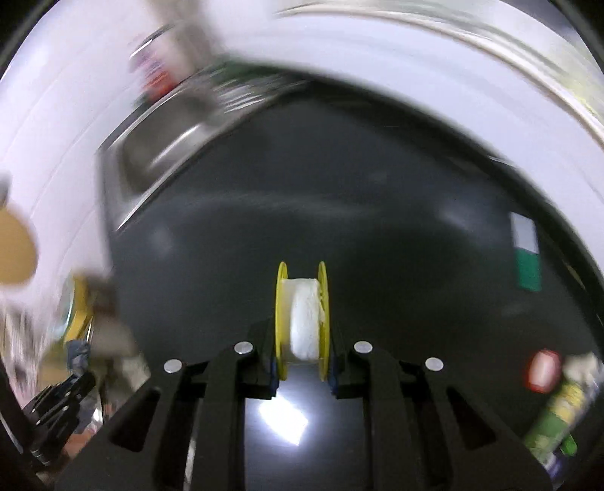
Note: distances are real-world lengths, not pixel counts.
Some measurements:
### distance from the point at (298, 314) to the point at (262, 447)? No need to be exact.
About 19 cm.

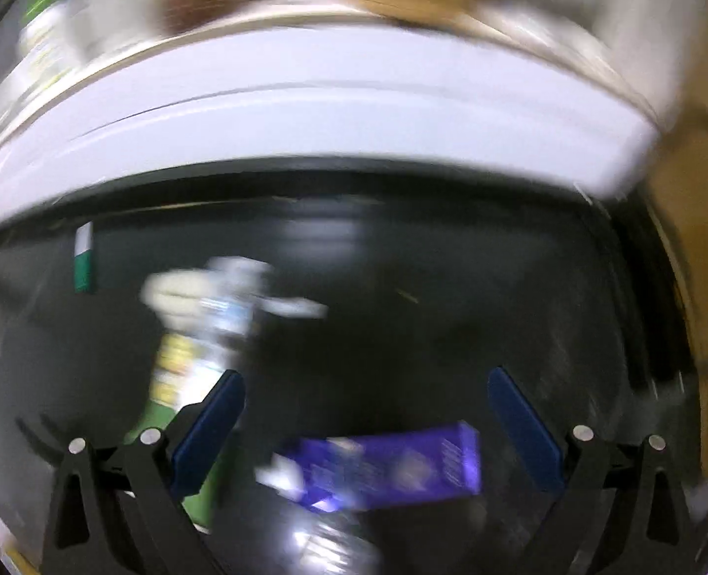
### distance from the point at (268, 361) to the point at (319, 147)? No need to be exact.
About 20 cm.

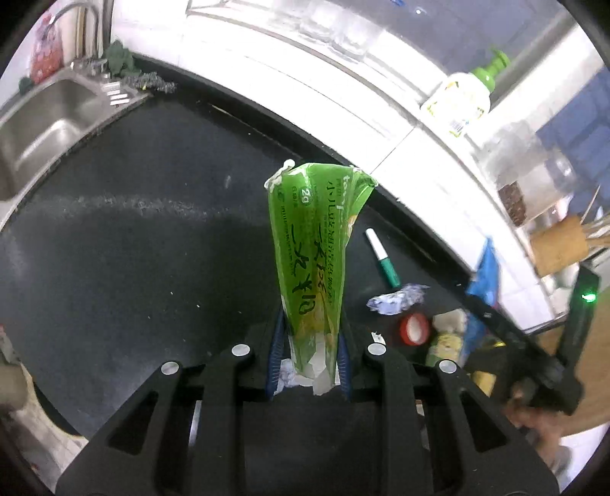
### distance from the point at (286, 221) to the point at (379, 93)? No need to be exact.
About 30 cm.

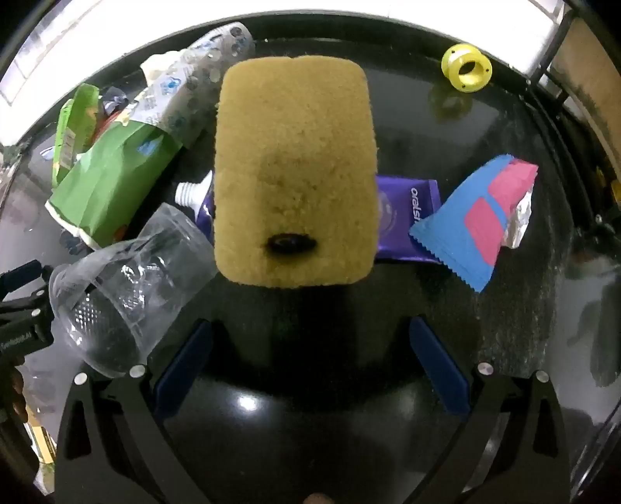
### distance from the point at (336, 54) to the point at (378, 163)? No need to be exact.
About 17 cm.

